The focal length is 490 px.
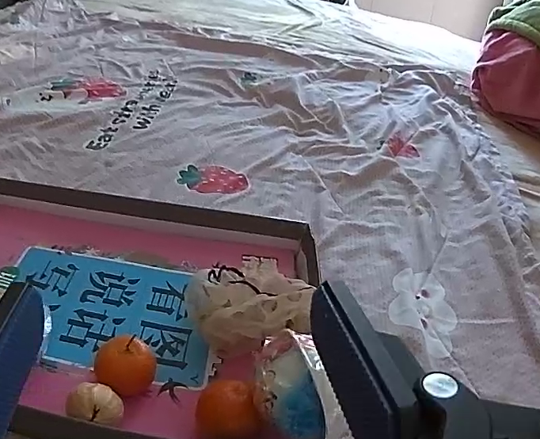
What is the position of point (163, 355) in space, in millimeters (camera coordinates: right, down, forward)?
(-69, 93, 316)

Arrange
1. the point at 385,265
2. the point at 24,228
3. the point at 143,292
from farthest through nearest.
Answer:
the point at 385,265, the point at 24,228, the point at 143,292

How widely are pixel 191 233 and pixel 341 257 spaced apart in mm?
139

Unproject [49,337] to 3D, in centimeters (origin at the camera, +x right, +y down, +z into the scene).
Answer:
(-14.6, 8.4, 30.0)

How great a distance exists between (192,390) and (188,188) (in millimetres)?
253

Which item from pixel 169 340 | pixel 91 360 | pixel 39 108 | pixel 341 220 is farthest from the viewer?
pixel 39 108

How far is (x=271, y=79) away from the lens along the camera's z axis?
750 millimetres

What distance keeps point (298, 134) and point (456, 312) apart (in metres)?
0.347

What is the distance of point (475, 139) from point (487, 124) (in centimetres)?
16.0

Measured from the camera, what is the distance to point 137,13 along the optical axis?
109.8 cm

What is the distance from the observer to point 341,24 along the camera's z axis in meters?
1.344

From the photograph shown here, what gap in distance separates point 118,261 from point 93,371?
4.58 inches

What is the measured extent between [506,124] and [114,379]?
0.847 m

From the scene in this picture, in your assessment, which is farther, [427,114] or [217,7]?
[217,7]

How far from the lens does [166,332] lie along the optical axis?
0.334m

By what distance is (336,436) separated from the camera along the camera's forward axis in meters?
0.285

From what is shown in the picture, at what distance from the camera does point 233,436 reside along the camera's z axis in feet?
0.832

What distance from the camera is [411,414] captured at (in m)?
0.080

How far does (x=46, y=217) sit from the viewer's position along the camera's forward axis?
0.414 m

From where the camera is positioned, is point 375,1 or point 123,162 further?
point 375,1

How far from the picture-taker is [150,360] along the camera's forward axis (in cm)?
28.2

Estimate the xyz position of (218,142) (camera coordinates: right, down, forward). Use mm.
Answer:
(-63, -94, 585)

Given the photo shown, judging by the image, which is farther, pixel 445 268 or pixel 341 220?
pixel 341 220
